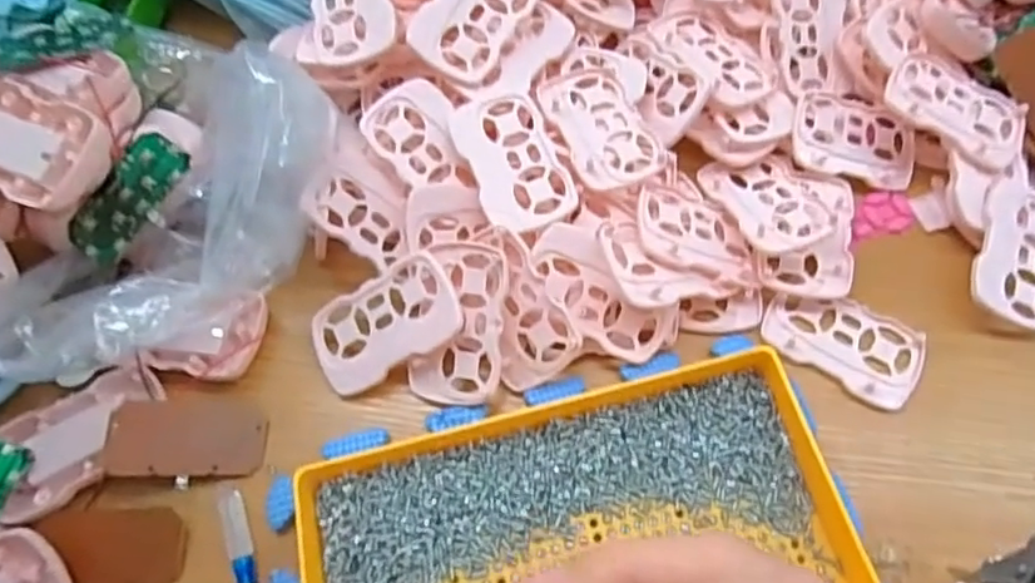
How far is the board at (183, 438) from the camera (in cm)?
38.5
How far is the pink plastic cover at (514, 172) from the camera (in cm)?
42.5
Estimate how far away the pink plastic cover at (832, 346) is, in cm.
42.2
